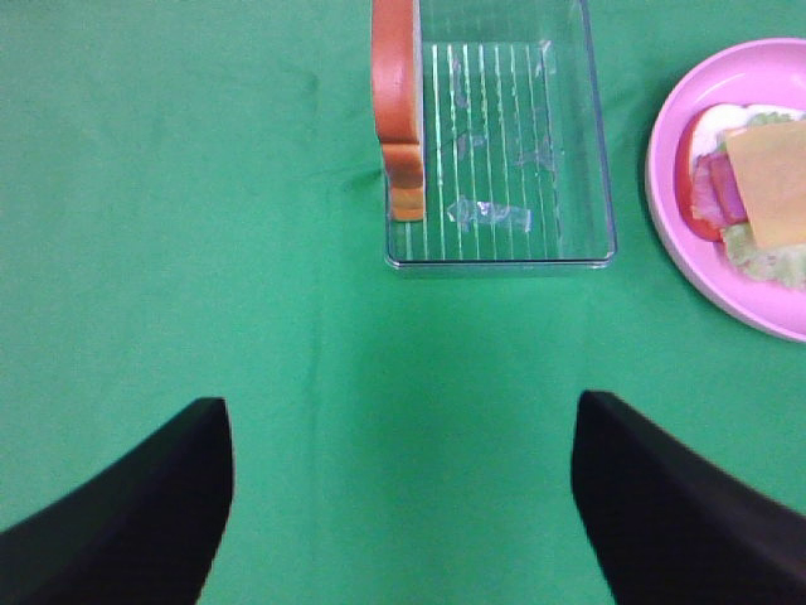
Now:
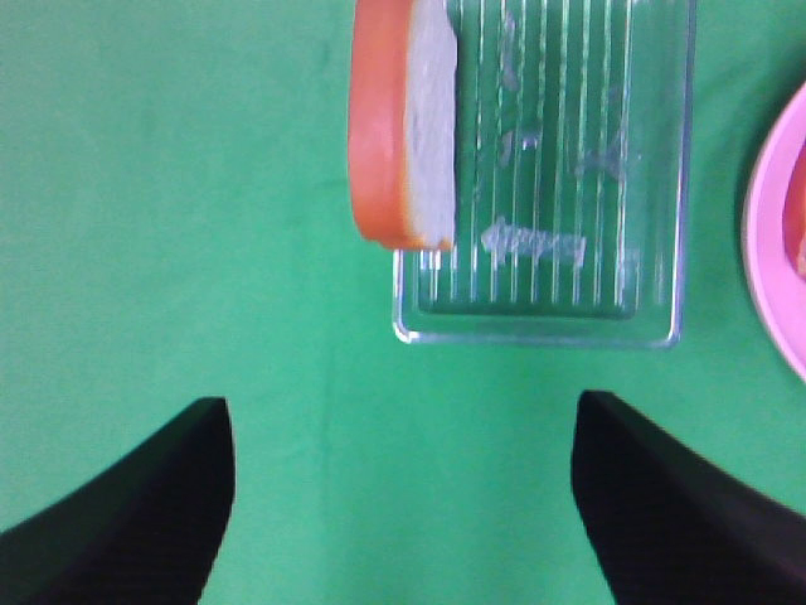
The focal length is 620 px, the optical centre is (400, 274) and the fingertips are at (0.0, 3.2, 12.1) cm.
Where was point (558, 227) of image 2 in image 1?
[508, 202]
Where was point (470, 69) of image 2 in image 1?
[428, 95]
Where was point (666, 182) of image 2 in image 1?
[585, 170]
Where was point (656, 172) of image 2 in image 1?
[577, 163]
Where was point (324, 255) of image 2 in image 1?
[312, 229]
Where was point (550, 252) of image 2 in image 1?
[504, 220]
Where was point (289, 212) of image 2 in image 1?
[281, 196]
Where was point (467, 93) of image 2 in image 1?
[428, 109]
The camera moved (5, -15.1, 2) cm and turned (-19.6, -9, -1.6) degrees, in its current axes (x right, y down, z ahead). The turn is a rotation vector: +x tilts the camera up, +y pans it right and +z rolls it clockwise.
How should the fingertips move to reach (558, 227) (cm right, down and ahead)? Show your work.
Same point in image 1: (508, 202)
Lens distortion: small
With the camera's turn undone = (508, 202) rotated by (19.6, 9, 1.6) degrees = (637, -36)
Parallax in y = -36 - 227 = -263 px
Pixels from centre = -36 - 274 = -310 px
Depth = (focal length * move down - pixels from centre * move ahead) / parallax = (620 * (-15.1) - (-310) * 2) / (-263) = (-9362 - (-620)) / (-263) = -8742 / (-263) = 33.2 cm
Right of the camera = (x - centre x) * depth / focal length = (558 - 400) * 33.2 / 620 = 8.5 cm
Down from the camera = (y - centre y) * depth / focal length = (227 - 274) * 33.2 / 620 = -2.5 cm
Offset = (right, down, depth) - fingertips = (8.5, -2.5, 33.2) - (0.0, 3.2, 12.1) = (8.5, -5.7, 21.1) cm
Between the fingers? no
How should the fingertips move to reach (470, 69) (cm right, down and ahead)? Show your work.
Same point in image 1: (428, 95)
Lens distortion: small
With the camera's turn undone = (428, 95) rotated by (19.6, 9, 1.6) degrees = (552, -177)
Parallax in y = -177 - 69 = -246 px
Pixels from centre = -177 - 274 = -451 px
Depth = (focal length * move down - pixels from centre * move ahead) / parallax = (620 * (-15.1) - (-451) * 2) / (-246) = (-9362 - (-902)) / (-246) = -8460 / (-246) = 34.4 cm
Right of the camera = (x - centre x) * depth / focal length = (470 - 400) * 34.4 / 620 = 3.9 cm
Down from the camera = (y - centre y) * depth / focal length = (69 - 274) * 34.4 / 620 = -11.4 cm
Offset = (right, down, depth) - fingertips = (3.9, -11.4, 34.4) - (0.0, 3.2, 12.1) = (3.9, -14.6, 22.3) cm
Between the fingers? no
